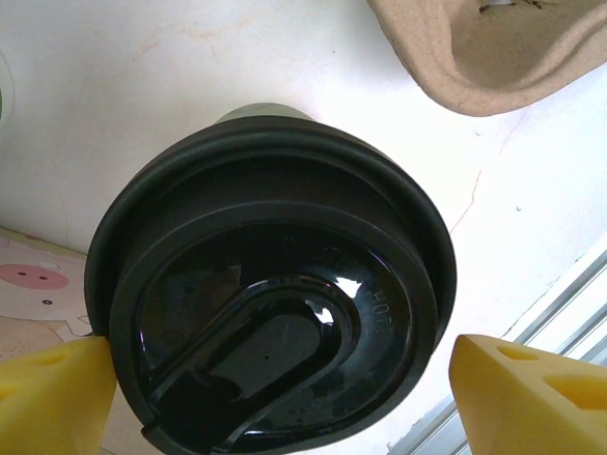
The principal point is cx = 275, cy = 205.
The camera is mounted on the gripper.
[request] Give me the position of the brown pulp cup carrier, taking the gripper's closed fingertip point as the reference, in m along the camera axes (x right, y down, z forward).
[reply] (0.075, -0.088, 0.053)
[request] If the gripper's fingertips are the origin and the axes are the camera's (x right, y down, z forward), what are the black lid's coordinates in m?
[reply] (-0.002, -0.023, -0.015)
